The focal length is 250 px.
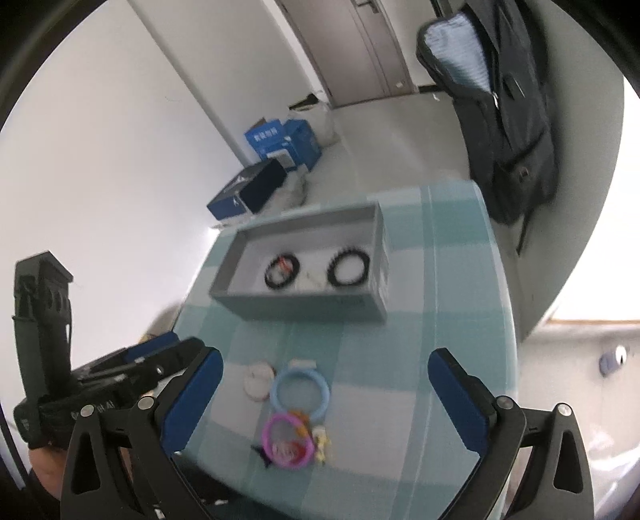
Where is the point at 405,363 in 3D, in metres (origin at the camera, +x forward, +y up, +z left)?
(0.191, -0.072, -0.066)

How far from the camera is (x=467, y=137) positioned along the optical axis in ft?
1.05

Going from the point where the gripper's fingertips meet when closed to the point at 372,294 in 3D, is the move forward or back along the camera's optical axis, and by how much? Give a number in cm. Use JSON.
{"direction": "forward", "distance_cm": 5.0}

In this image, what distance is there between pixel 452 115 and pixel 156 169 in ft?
5.80

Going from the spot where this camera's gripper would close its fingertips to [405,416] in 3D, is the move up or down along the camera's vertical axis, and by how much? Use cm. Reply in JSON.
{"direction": "down", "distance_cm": 7.3}

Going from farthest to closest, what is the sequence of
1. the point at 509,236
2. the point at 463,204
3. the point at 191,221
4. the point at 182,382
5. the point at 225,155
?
the point at 225,155 > the point at 191,221 > the point at 509,236 > the point at 463,204 > the point at 182,382

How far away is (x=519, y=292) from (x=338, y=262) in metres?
0.56

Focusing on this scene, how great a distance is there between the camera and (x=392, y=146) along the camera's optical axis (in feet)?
4.01

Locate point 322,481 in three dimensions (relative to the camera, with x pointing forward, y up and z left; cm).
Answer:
(15.5, -17.1, 0.4)

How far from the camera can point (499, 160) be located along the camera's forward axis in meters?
0.30

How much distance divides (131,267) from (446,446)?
110.5 cm

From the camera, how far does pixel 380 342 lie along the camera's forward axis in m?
0.21

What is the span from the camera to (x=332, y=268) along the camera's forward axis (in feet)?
0.90

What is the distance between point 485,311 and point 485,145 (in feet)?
0.98

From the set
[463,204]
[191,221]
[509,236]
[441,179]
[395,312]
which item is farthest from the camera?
[191,221]

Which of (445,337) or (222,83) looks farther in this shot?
(222,83)

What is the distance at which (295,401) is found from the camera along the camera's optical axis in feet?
0.69

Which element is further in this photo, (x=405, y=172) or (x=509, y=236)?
(x=405, y=172)

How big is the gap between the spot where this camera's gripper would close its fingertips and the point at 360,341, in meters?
0.10

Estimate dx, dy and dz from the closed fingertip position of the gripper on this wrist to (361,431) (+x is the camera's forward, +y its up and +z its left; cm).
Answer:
(4.3, -8.9, -2.7)

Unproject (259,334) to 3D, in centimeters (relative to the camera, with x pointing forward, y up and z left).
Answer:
(27.1, -6.6, 7.7)

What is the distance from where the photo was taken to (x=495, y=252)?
0.674 feet

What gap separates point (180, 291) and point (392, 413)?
3.596ft

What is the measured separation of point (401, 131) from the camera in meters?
1.30

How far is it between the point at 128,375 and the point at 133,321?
0.98m

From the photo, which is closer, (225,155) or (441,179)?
(441,179)

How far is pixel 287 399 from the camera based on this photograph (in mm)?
214
